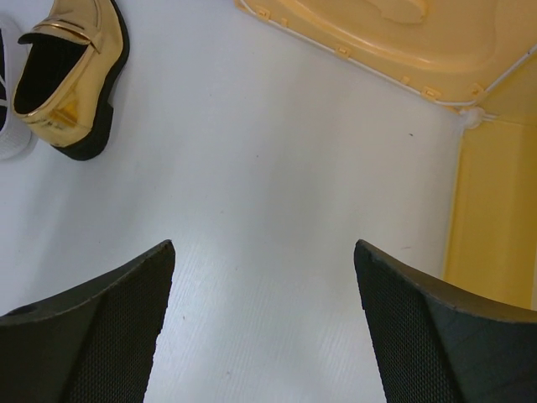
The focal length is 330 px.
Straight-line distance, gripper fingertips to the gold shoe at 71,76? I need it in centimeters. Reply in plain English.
Looks like 36.7 centimetres.

